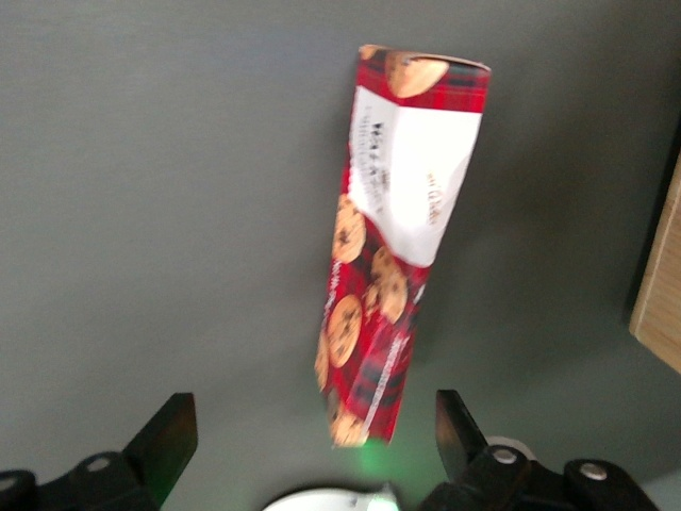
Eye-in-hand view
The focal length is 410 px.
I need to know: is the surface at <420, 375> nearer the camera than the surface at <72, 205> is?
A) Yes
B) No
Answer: B
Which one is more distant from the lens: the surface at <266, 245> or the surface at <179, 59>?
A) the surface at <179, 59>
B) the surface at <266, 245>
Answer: B
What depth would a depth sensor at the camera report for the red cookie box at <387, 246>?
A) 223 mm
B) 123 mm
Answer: A
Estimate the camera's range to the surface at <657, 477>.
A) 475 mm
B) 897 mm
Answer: A
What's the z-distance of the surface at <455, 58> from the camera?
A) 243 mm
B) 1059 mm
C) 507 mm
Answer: A
